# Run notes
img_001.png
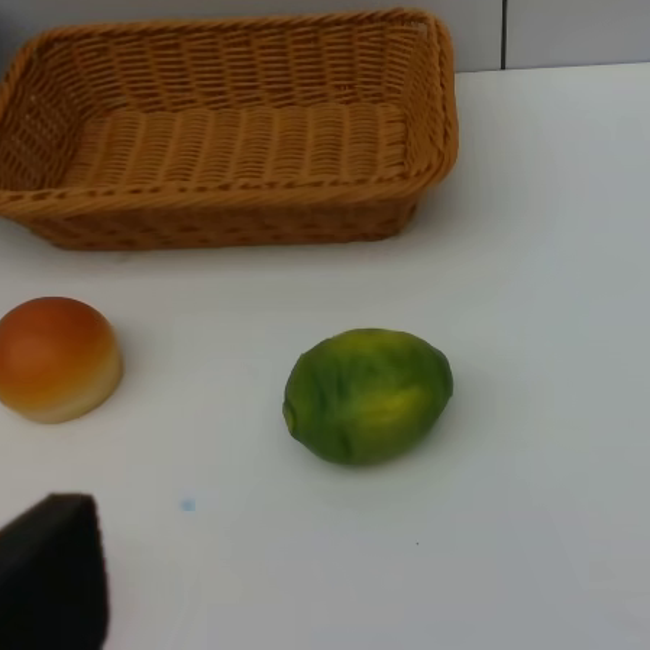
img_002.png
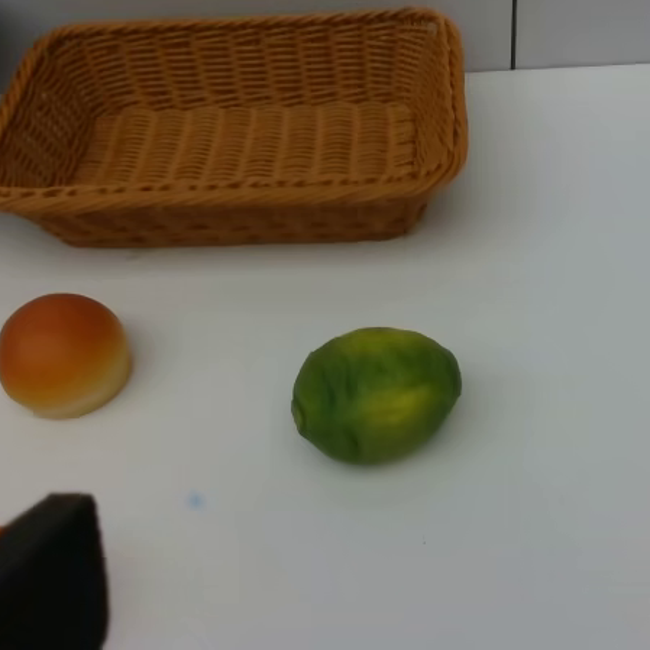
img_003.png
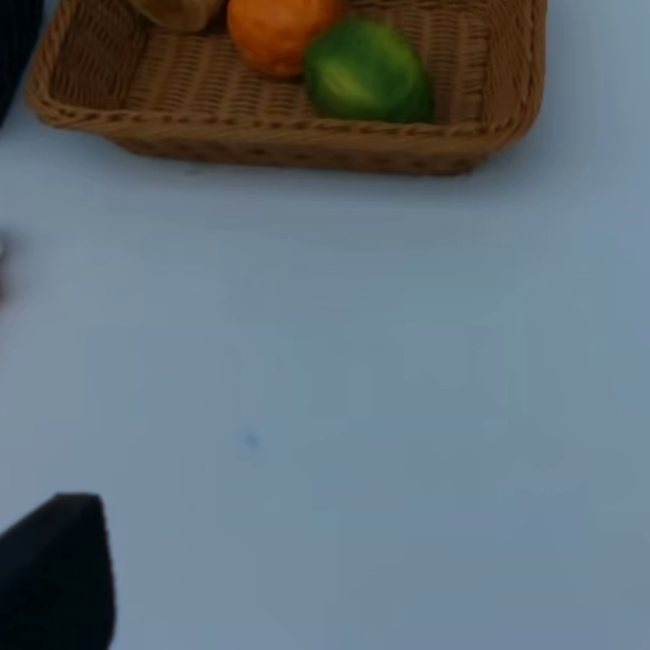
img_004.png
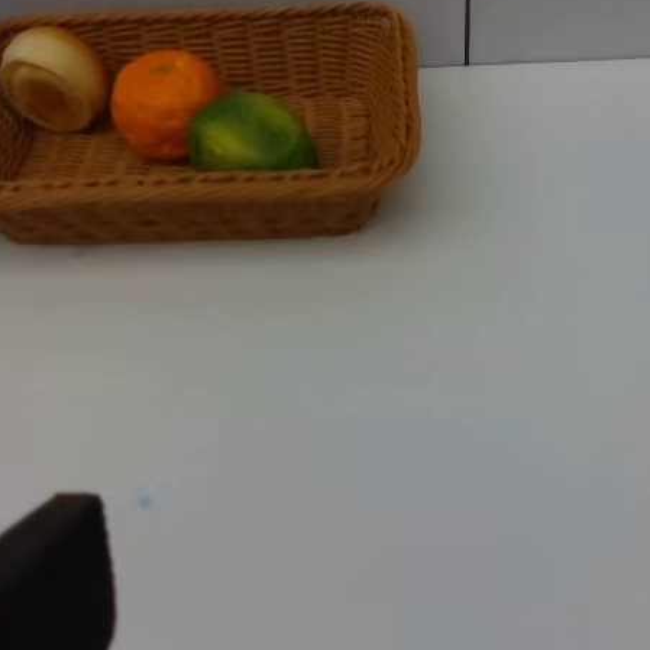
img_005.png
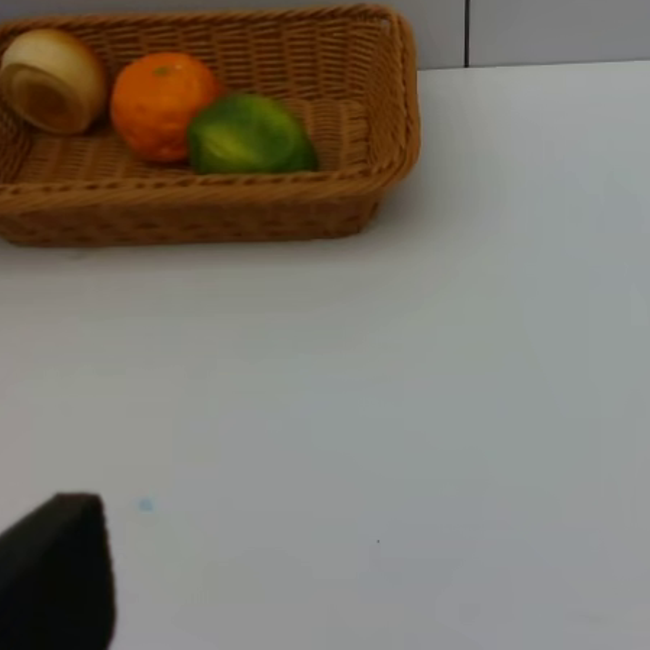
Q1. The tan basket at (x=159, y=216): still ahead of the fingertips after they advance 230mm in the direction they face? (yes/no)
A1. Yes.

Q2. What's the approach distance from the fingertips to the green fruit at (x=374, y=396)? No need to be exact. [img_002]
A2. 254mm.

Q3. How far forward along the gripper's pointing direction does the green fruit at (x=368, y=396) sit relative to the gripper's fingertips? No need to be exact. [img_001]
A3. 254mm.

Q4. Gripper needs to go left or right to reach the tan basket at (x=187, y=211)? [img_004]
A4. Left.

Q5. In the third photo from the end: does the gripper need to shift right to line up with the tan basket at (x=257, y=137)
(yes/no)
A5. No.

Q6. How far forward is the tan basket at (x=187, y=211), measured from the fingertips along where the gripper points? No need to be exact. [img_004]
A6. 392mm.

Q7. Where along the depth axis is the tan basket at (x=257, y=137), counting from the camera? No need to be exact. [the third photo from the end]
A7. 481mm.

